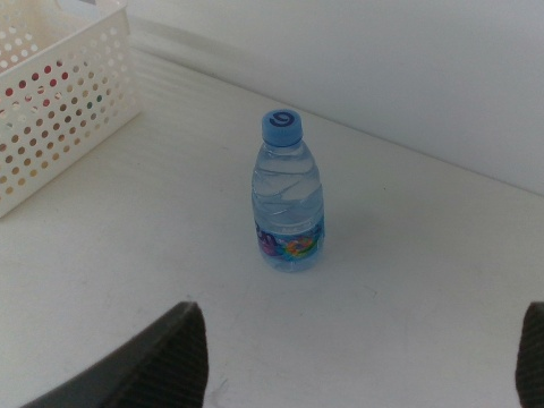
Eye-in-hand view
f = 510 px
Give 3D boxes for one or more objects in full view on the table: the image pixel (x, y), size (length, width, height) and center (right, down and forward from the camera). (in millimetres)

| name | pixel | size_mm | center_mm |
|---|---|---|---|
| clear plastic water bottle | [287, 190] | [58, 42, 164] | [15, 3, 454] |

